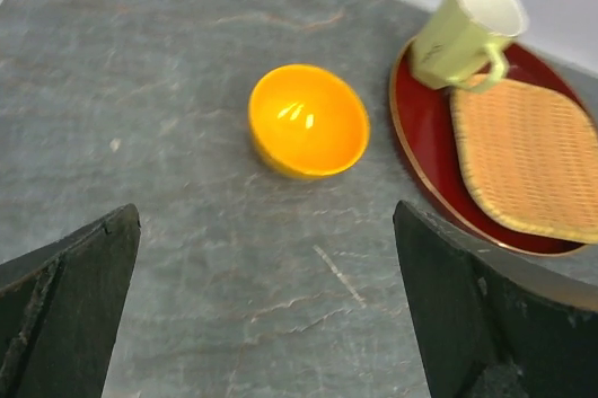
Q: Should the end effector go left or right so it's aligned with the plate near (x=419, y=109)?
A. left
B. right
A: B
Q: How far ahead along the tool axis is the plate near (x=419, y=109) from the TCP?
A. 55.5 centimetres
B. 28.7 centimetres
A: B
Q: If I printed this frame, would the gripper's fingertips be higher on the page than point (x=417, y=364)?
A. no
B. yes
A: B
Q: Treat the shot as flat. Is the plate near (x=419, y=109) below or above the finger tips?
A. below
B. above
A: B
